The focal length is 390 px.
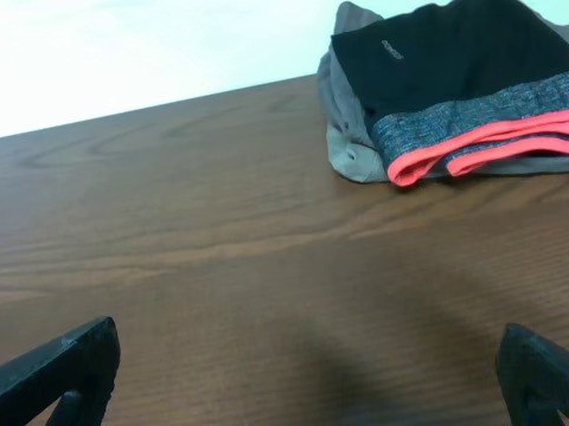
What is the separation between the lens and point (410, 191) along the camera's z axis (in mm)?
325

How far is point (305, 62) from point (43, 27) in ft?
1.14

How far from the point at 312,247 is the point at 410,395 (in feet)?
0.42

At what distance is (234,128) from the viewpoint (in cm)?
48.0

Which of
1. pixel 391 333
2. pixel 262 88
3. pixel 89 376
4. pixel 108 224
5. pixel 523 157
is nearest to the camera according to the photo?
pixel 89 376

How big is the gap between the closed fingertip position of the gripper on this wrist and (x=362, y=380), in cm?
13.9

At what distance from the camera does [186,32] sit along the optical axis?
52.5 centimetres

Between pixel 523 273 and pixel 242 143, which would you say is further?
pixel 242 143

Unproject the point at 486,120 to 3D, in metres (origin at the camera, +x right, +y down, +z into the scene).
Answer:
(0.145, -0.067, 0.265)

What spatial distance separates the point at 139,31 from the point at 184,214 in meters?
0.31

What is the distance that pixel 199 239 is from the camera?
13.18 inches

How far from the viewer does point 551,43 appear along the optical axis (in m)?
0.31

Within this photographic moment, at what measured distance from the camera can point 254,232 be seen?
0.33 meters

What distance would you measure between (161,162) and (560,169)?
39.6 cm

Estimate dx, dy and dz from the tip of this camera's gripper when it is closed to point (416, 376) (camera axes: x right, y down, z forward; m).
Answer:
(0.068, 0.056, 0.113)

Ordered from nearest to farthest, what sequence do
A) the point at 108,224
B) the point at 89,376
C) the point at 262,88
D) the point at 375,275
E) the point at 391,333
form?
the point at 89,376 < the point at 391,333 < the point at 375,275 < the point at 108,224 < the point at 262,88

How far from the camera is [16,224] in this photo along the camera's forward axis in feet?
1.35

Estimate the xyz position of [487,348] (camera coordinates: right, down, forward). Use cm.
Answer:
(11.6, 7.7, 21.1)

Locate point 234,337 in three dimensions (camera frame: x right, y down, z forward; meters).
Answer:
(-0.032, 0.081, 0.253)

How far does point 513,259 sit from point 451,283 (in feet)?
0.16

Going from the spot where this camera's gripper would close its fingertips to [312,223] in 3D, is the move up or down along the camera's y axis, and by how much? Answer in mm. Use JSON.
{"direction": "up", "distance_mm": 26}

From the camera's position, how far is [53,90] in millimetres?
572

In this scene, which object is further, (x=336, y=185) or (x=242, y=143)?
(x=242, y=143)

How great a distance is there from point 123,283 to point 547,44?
402mm

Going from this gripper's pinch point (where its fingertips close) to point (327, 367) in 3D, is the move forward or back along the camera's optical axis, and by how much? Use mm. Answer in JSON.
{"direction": "forward", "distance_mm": 130}

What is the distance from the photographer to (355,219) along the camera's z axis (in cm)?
31.4

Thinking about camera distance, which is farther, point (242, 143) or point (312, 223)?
point (242, 143)
